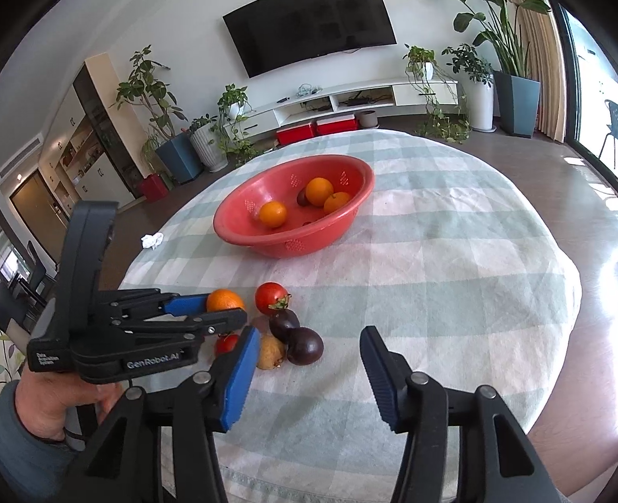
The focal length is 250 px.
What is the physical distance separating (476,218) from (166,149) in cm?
274.8

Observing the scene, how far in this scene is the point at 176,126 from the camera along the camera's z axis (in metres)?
2.229

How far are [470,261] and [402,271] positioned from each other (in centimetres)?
7.3

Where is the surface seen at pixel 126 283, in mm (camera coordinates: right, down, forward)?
(-353, 55, 372)

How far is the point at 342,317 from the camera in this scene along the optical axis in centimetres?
20.6

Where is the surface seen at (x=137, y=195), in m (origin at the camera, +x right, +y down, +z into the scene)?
(-2.448, -0.847, 2.816)

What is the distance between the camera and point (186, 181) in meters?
2.485

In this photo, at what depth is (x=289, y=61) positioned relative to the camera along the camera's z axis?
5.447 ft

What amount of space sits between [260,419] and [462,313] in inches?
7.33

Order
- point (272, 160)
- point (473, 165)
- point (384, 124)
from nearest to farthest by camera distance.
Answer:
point (473, 165) → point (272, 160) → point (384, 124)

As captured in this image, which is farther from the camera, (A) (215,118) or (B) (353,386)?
(A) (215,118)

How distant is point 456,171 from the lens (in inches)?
12.65

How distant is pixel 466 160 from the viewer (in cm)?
33.9

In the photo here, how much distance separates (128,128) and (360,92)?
269.1cm

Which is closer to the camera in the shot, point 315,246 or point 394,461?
point 394,461

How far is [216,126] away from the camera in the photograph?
2042mm

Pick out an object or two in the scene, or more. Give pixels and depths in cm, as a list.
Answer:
- yellow-brown fruit (270, 353): 17.8 cm
- crumpled white tissue (152, 240): 42.9 cm

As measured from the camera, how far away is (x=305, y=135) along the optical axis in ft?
6.848
